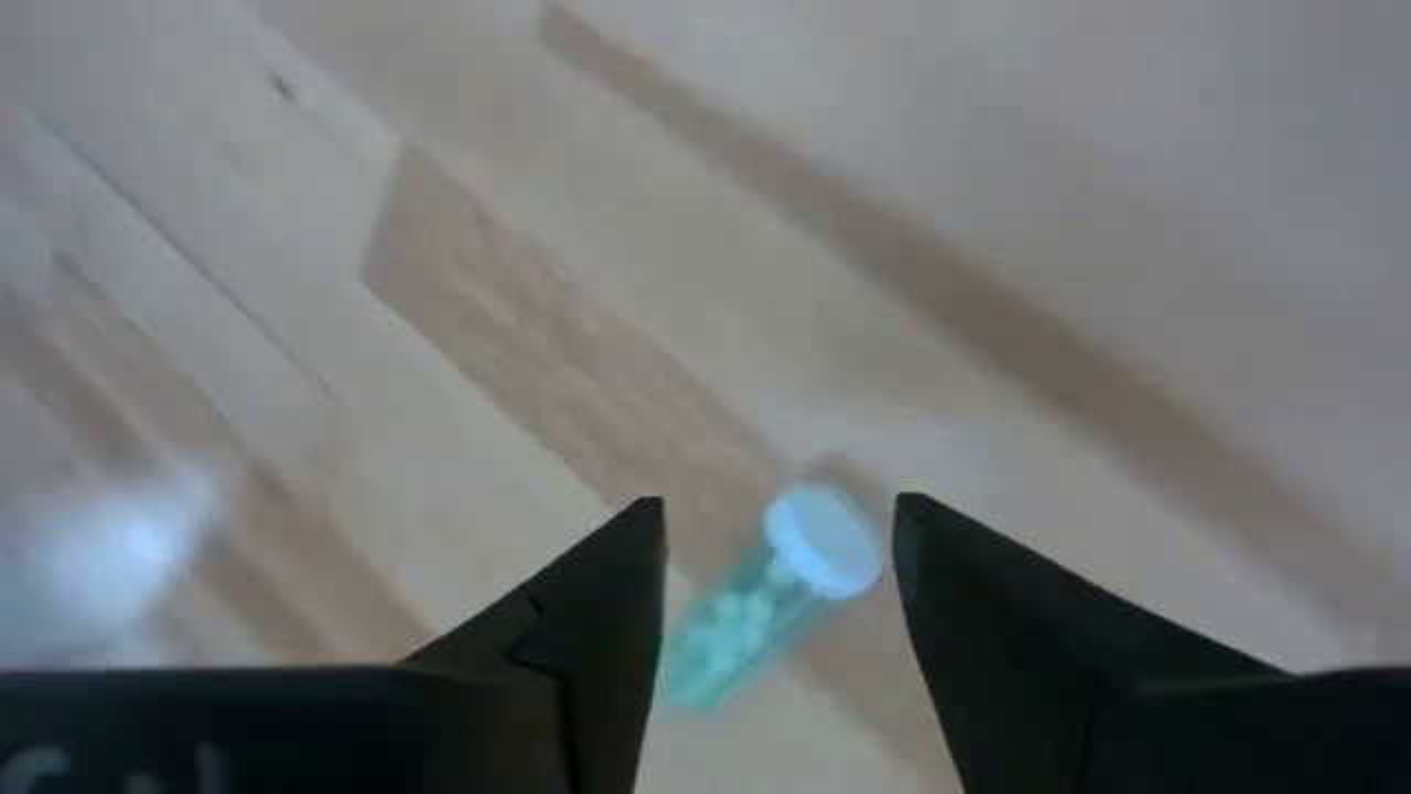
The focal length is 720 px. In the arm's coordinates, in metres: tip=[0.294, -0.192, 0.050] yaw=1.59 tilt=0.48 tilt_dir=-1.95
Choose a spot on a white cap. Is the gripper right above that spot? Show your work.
White cap: pixel (821, 541)
Going straight down, the gripper lands at: (866, 450)
Offset right in the image: about -0.005 m
Offset up in the image: about -0.017 m
Image right, in the arm's axes = (cos(yaw), sin(yaw)) = (cos(1.59), sin(1.59)) = (-0.019, 1.000)
Image up, in the arm's axes = (-sin(yaw), cos(yaw)) = (-1.000, -0.019)
Move = offset right * image right + offset up * image up = -0.005 * (-0.019, 1.000) + (-0.017) * (-1.000, -0.019) = (0.017, -0.005) m
Goal = tip + move = (0.294, -0.192) + (0.017, -0.005) = (0.311, -0.197) m
Length of the move = sqrt(0.017^2 + (-0.005)^2) = 0.018 m
Lined up (within 0.02 m)? 0.018 < 0.02, so yes
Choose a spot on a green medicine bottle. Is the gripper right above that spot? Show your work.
Green medicine bottle: pixel (748, 625)
Going straight down, the gripper lands at: (866, 450)
Offset right in the image: about -0.028 m
Offset up in the image: about -0.047 m
Image right, in the arm's axes = (cos(yaw), sin(yaw)) = (cos(1.59), sin(1.59)) = (-0.019, 1.000)
Image up, in the arm's axes = (-sin(yaw), cos(yaw)) = (-1.000, -0.019)
Move = offset right * image right + offset up * image up = -0.028 * (-0.019, 1.000) + (-0.047) * (-1.000, -0.019) = (0.048, -0.027) m
Goal = tip + move = (0.294, -0.192) + (0.048, -0.027) = (0.342, -0.219) m
Length of the move = sqrt(0.048^2 + (-0.027)^2) = 0.055 m
Lined up (within 0.02 m)? 0.055 >= 0.02, so no
